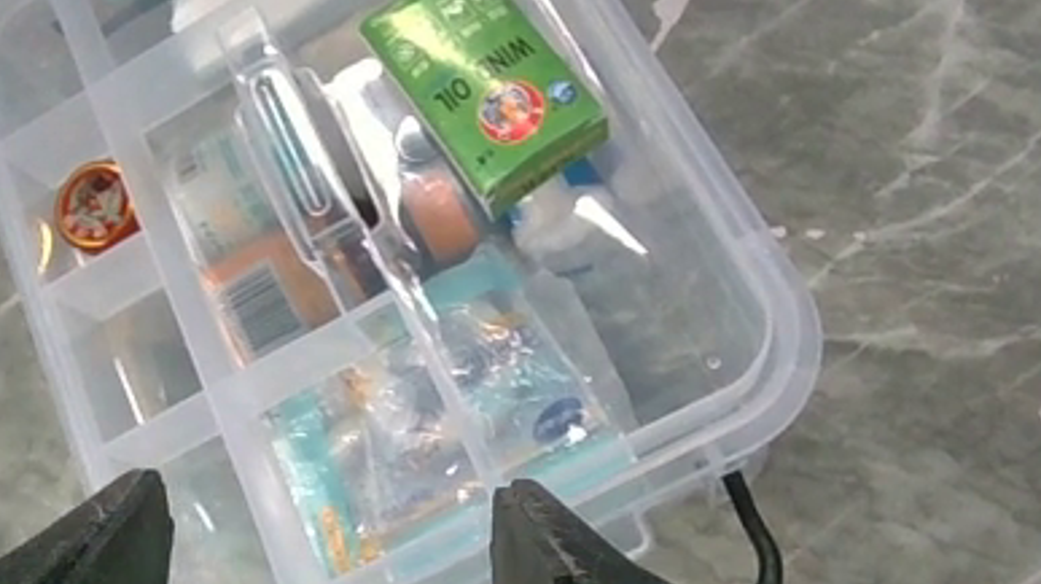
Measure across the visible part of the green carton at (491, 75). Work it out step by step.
Real size ≈ 3.3 cm
Opposite edges: (426, 121), (545, 38)
Size in the image = √((545 - 426)² + (121 - 38)²) = 145 px
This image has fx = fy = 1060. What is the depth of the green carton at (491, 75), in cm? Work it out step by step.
Depth = focal length × real size / size in the image = 1060 × 3.3 / 145 = 24.1 cm
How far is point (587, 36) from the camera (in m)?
0.24
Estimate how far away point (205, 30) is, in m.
0.28
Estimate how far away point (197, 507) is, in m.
0.25
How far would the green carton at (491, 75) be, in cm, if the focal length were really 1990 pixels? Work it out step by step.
Depth = focal length × real size / size in the image = 1990 × 3.3 / 145 = 45.3 cm
